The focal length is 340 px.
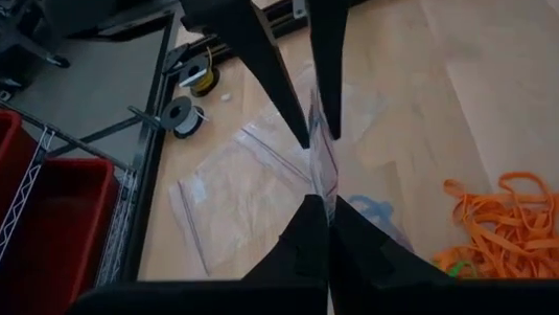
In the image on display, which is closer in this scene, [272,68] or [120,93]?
[272,68]

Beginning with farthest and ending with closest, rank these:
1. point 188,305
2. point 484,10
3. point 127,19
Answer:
1. point 484,10
2. point 127,19
3. point 188,305

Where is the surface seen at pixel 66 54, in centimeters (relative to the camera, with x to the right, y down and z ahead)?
(-200.9, -96.9, 325.8)

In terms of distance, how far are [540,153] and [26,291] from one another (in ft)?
4.583

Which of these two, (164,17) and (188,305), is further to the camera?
(164,17)

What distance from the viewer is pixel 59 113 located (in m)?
2.728

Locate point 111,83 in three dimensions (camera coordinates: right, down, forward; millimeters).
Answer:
(-1237, -548, 2539)

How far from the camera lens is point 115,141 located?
7.015 feet

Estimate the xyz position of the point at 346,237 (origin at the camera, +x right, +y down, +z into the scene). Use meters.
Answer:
(0.015, 0.018, 0.077)

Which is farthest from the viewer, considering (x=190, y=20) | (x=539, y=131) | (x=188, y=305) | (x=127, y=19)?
(x=539, y=131)

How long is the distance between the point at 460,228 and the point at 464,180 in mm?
51

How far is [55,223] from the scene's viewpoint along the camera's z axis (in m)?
1.324

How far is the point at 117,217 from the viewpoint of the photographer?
134.2 centimetres

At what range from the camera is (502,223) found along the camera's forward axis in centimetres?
29.0

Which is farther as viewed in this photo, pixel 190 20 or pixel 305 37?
pixel 305 37

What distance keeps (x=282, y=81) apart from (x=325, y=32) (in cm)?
2.9

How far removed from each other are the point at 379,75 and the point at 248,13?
1.151ft

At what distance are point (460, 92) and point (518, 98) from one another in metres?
0.060

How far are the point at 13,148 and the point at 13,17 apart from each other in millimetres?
2799

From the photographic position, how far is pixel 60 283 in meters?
1.199

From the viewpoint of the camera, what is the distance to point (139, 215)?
54.3 cm

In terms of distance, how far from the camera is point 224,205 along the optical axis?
0.483 meters

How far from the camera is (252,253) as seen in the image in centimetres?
42.4
